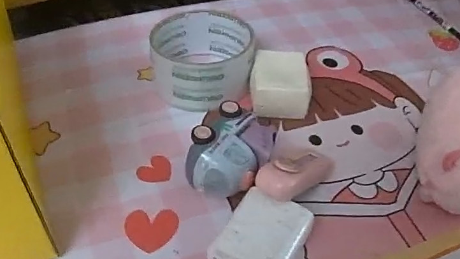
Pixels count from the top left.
If an outpainting tool extended the scene outward past the white block located at x=281, y=81, away from the tape roll, which border would grow, left or right? right
If I put my fingers on the right side of the tape roll, from the camera's view, are they between the tape roll and the white block located at x=281, y=81? yes
